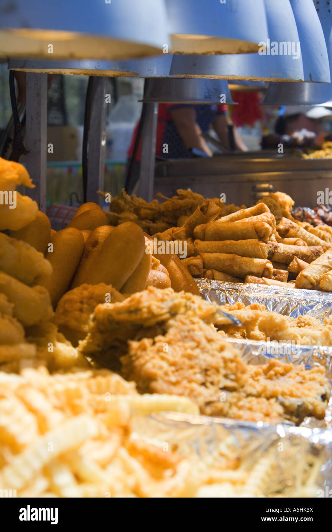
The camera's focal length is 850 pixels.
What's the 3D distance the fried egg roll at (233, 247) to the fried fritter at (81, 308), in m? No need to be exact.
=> Around 0.5 metres
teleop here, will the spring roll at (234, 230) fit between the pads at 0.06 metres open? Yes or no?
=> Yes
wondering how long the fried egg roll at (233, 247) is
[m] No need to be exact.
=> Around 0.1 metres
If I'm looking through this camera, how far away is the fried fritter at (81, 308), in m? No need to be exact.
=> Around 0.8 metres
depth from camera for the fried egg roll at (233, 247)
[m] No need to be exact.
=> Around 1.3 metres
